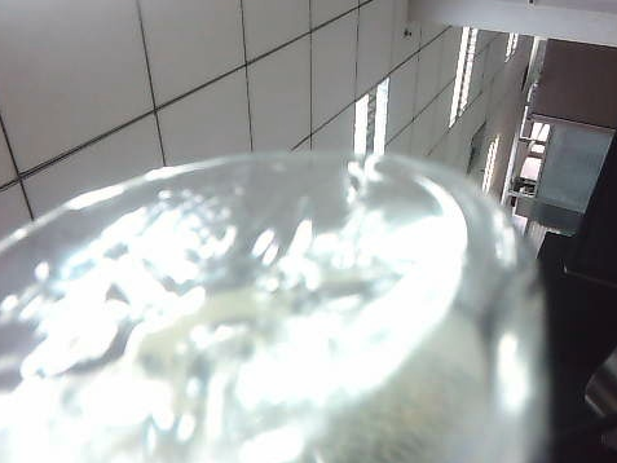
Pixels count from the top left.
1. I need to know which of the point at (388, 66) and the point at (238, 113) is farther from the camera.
The point at (388, 66) sits farther back.
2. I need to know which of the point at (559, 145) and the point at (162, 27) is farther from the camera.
The point at (559, 145) sits farther back.
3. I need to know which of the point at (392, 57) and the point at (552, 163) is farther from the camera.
The point at (552, 163) sits farther back.
